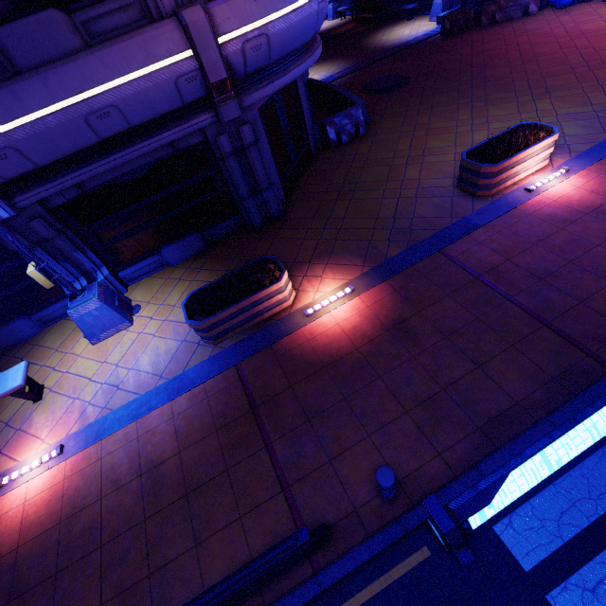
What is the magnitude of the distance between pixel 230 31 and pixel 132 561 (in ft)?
28.7

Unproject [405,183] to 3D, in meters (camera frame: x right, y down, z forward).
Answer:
(2.92, -3.41, 8.62)

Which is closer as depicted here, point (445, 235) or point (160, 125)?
point (160, 125)

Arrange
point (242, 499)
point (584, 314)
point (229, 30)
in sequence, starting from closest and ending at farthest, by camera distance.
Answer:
point (242, 499)
point (584, 314)
point (229, 30)

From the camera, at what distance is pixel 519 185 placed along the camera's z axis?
743 centimetres

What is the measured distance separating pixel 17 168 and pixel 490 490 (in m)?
9.05

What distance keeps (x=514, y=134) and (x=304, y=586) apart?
9.49 m

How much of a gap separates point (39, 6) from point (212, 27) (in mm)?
2908

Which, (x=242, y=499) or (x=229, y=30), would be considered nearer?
(x=242, y=499)

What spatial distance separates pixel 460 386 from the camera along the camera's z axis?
478 cm

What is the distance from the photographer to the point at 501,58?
12656 millimetres

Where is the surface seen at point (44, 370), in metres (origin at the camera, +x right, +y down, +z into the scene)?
(-6.19, 1.63, 7.27)

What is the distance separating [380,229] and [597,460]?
5.68 meters

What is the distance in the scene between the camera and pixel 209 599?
9.52 feet

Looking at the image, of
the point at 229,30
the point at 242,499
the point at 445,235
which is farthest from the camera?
the point at 445,235

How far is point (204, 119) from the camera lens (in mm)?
6352

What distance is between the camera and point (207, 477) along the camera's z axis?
15.8 feet

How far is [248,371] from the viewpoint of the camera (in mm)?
5895

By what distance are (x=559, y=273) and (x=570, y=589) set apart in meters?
4.73

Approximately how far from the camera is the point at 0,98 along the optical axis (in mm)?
4805

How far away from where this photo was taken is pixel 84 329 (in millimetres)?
7148

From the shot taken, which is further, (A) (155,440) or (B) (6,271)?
(B) (6,271)

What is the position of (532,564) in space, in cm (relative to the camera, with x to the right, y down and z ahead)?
(267, 305, 353)
